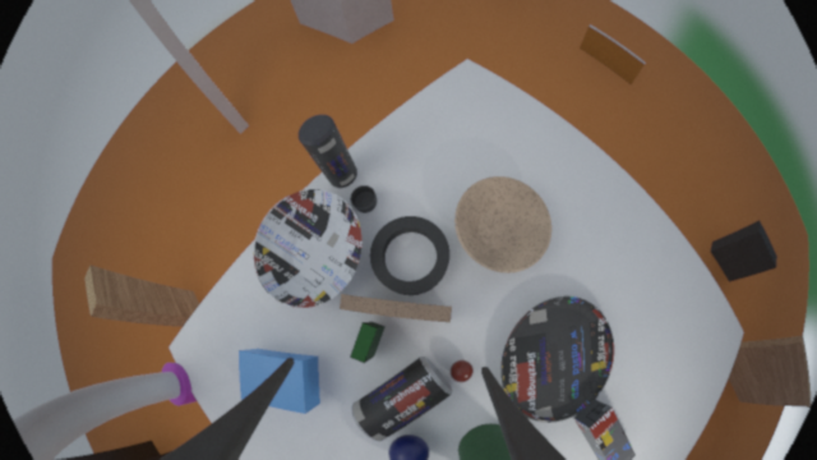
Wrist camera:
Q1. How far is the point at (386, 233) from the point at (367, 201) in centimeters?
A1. 7.2

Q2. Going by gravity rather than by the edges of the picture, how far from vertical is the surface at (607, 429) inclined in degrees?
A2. 90

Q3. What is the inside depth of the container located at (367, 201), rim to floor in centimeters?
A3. 1.6

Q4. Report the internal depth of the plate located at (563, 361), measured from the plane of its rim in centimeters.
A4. 1.6

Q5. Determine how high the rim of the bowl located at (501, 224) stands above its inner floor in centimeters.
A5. 3.0

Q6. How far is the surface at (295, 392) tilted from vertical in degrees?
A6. 90

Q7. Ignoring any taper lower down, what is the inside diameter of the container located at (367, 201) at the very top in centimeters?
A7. 3.7

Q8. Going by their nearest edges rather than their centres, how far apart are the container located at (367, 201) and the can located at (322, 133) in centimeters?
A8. 2.2

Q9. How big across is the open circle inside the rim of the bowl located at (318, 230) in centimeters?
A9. 17.1

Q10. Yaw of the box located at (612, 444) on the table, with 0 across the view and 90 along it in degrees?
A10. 58

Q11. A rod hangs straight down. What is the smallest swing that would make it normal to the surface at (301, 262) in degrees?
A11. 1

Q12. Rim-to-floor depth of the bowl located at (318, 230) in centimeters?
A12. 4.7

